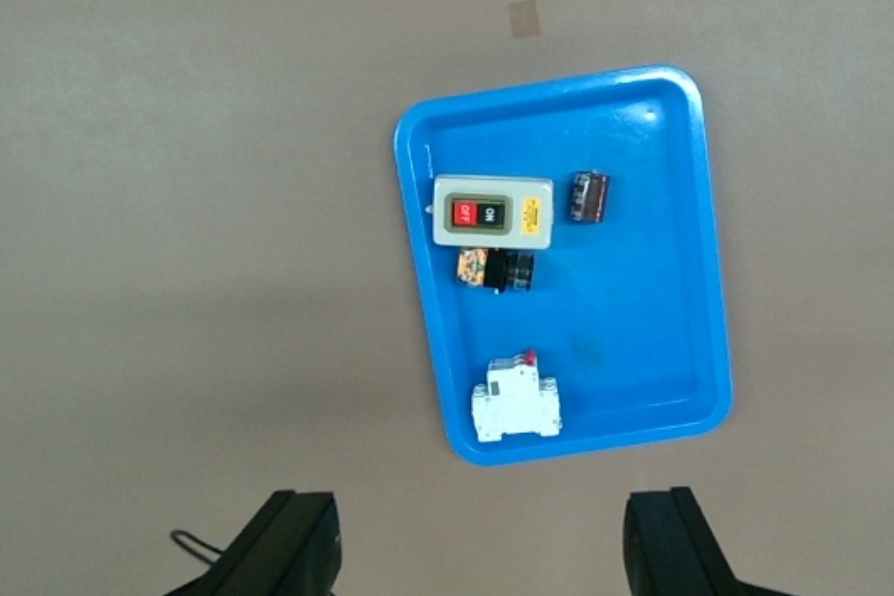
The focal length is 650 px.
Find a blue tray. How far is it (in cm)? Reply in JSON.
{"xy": [622, 313], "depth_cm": 61.1}
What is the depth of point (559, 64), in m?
0.572
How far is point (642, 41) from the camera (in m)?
0.568
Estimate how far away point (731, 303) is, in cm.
61.1
